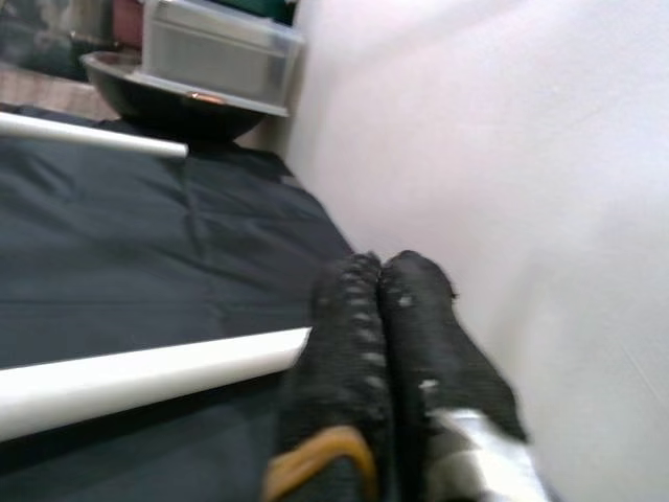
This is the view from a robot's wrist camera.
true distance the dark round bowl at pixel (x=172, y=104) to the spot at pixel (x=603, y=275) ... 72.9 cm.
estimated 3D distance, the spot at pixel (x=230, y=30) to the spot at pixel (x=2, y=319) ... 62.3 cm.
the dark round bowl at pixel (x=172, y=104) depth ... 76.2 cm.
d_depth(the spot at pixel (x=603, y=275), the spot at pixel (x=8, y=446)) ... 7.7 cm.
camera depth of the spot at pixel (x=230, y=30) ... 73.4 cm.
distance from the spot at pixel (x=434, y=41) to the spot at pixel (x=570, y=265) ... 29.0 cm.
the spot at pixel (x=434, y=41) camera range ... 45.9 cm.
